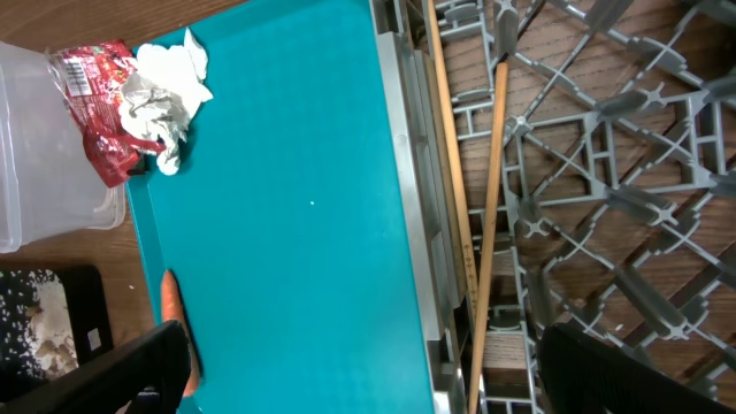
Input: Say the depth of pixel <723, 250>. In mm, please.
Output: 224 mm.
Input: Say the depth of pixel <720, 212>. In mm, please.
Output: 222 mm.
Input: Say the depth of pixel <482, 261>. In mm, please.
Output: 238 mm.
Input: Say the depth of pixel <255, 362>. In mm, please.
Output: 371 mm.
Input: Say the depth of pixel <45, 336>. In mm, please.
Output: 491 mm.
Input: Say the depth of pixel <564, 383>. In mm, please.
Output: 85 mm.
